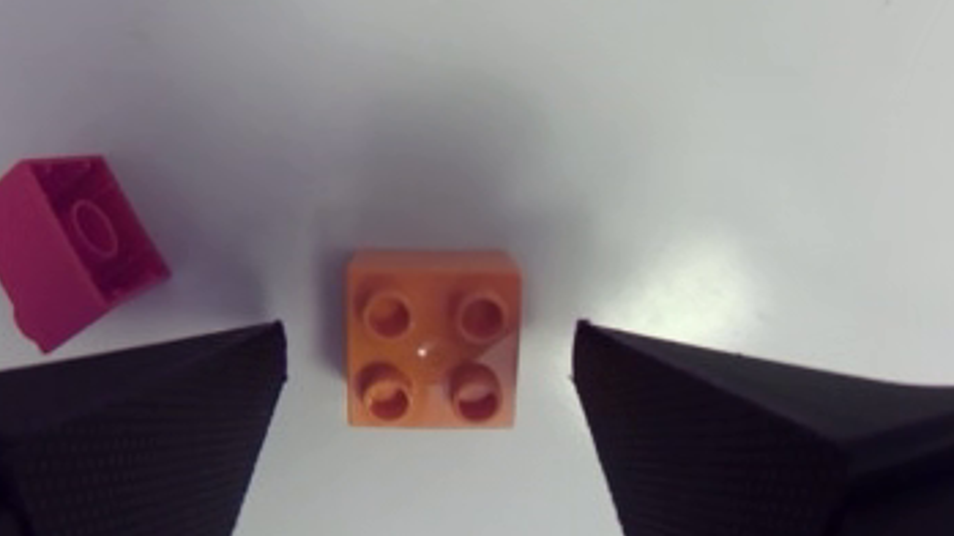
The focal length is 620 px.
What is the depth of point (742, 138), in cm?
12.8
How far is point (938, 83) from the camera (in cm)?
12.9
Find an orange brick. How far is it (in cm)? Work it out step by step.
Pixel: (435, 302)
Edge pixels: (348, 339), (518, 339)
Span in the image = 518 - 348 = 170 px
Real span ≈ 3.0 cm
Distance from the camera = focal length * real span / span in the image = 620 * 3.0 / 170 = 10.9 cm
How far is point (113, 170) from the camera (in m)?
0.12
